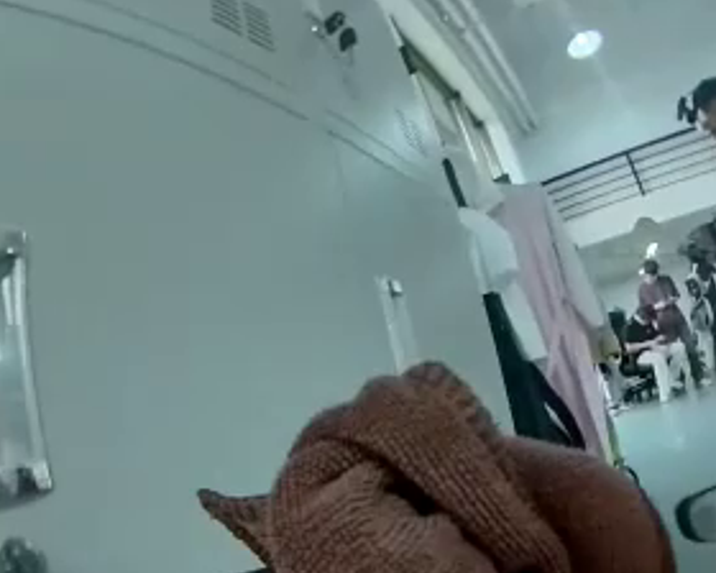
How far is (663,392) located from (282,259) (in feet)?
14.824

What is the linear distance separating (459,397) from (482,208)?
1.195 metres

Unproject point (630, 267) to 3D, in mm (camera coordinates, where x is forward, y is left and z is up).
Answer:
(4268, -3323, 376)

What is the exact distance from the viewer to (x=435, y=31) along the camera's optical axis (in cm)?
350.8

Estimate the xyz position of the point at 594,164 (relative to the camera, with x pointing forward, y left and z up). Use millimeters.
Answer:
(4560, -2956, 1659)

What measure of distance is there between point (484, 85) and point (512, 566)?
16.367 ft

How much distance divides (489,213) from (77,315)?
119.6 cm

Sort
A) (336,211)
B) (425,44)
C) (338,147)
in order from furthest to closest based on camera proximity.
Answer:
(425,44) → (338,147) → (336,211)

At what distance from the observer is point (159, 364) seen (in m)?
0.161

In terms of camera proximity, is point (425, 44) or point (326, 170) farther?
point (425, 44)

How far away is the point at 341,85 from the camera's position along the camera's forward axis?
420 mm

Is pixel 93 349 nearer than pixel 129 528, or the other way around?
pixel 129 528

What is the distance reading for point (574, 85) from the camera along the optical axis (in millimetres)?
4330

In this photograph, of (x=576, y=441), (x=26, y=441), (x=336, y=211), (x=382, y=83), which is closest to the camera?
(x=26, y=441)

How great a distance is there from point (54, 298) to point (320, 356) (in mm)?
155

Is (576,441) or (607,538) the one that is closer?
(607,538)

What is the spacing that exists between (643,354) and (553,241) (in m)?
3.522

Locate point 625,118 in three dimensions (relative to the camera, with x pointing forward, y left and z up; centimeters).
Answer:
(424.1, -322.2, 221.4)

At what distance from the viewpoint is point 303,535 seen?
6.0 cm

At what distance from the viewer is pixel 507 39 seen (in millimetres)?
4005

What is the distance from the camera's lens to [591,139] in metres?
4.433

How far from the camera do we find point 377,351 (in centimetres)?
29.6

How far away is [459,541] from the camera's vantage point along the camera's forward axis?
0.203 feet
